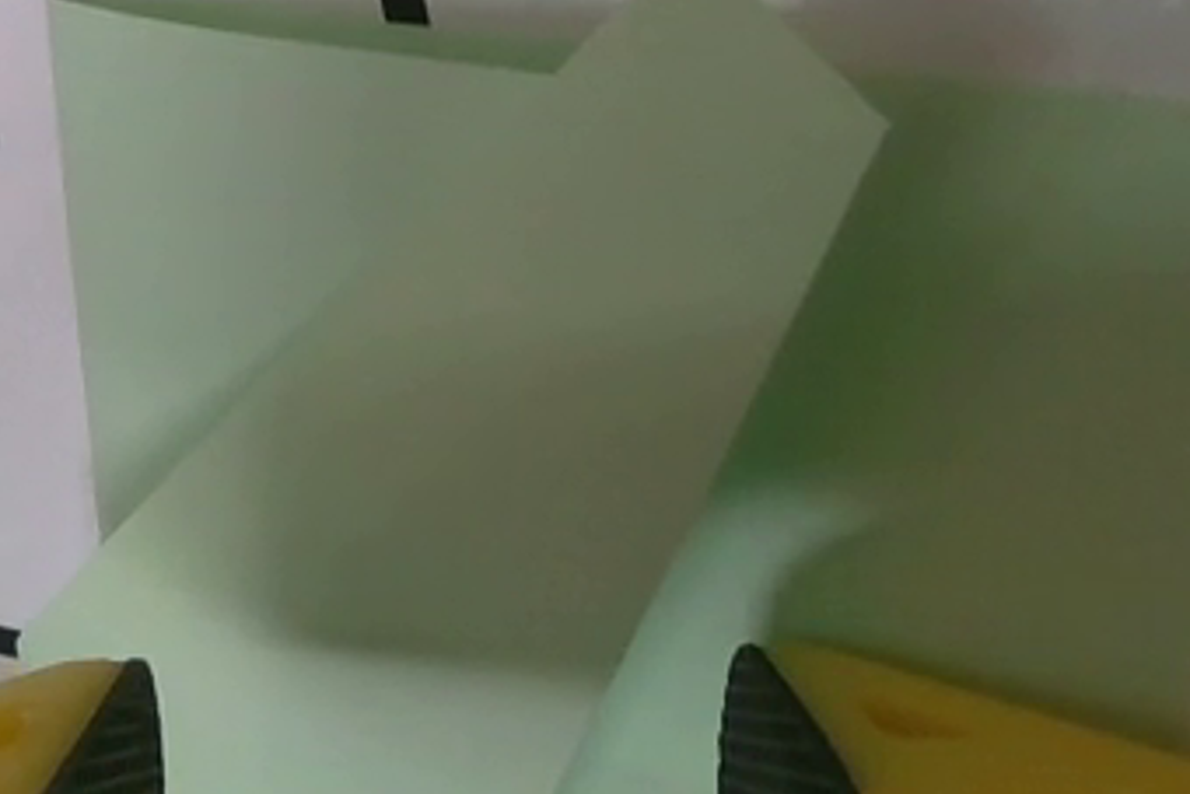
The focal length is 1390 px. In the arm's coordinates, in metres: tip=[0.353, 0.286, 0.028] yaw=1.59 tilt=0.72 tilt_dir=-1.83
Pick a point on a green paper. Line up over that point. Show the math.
Green paper: pixel (386, 582)
Where the gripper would land: (511, 670)
Gap right in the image ≈ -0.011 m
Gap up in the image ≈ 0.004 m
Image right, in the arm's axes = (cos(yaw), sin(yaw)) = (cos(1.59), sin(1.59)) = (-0.019, 1.000)
Image up, in the arm's axes = (-sin(yaw), cos(yaw)) = (-1.000, -0.019)
Move = gap right × image right + gap up × image up = -0.011 × (-0.019, 1.000) + 0.004 × (-1.000, -0.019) = (-0.004, -0.011) m
Target = tip + move = (0.353, 0.286) + (-0.004, -0.011) = (0.349, 0.275) m
Distance to move = √((-0.004)² + (-0.011)²) = 0.012 m
Already lined up (within 0.02 m)? 0.012 < 0.02, so yes
